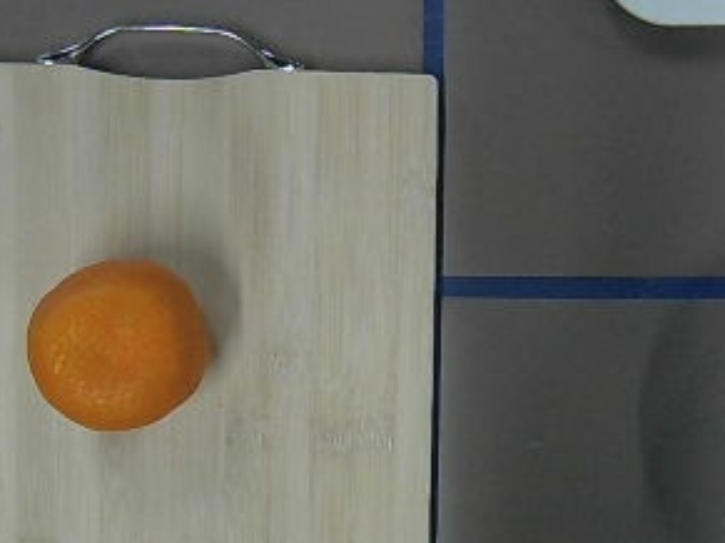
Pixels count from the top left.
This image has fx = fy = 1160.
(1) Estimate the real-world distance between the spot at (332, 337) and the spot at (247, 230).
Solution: Around 6.1cm.
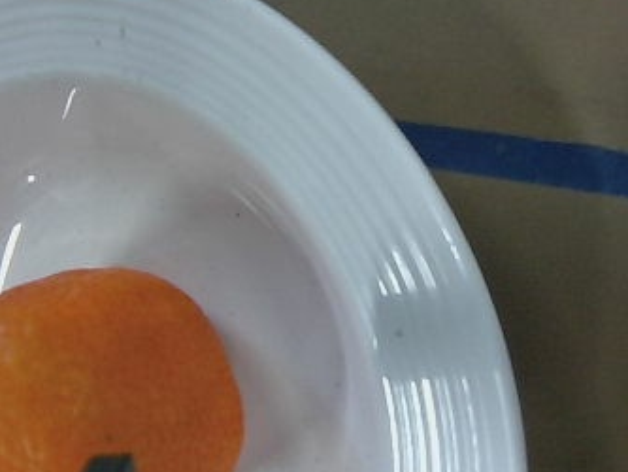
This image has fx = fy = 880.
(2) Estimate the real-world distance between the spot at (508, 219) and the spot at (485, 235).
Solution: Around 0.6cm.
